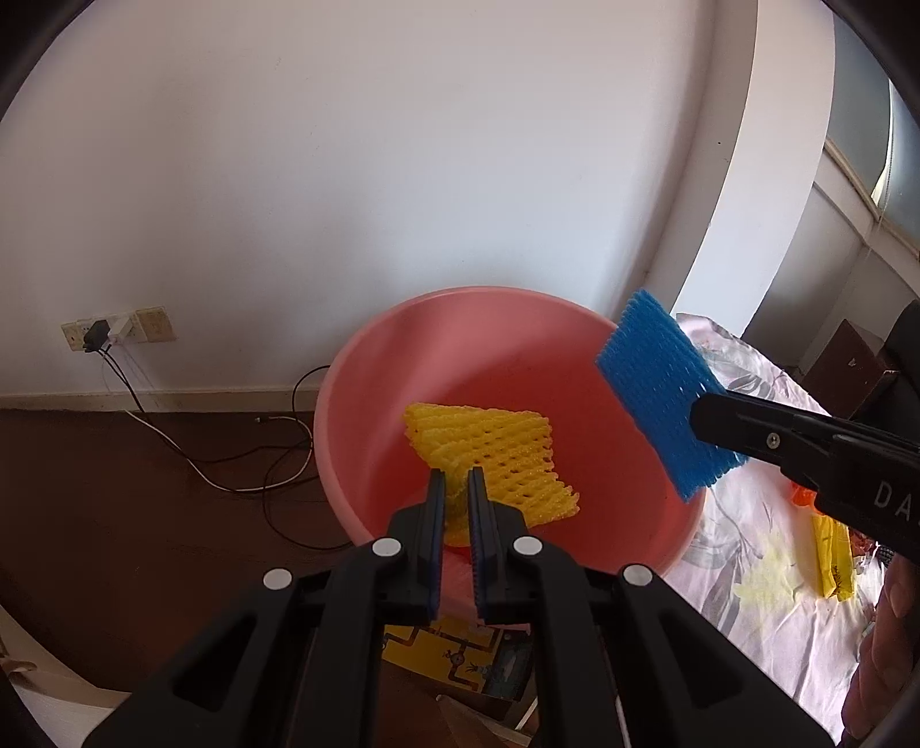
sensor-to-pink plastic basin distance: 27.9 centimetres
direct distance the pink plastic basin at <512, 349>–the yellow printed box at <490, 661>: 29.6 centimetres
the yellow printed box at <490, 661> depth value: 26.9 centimetres
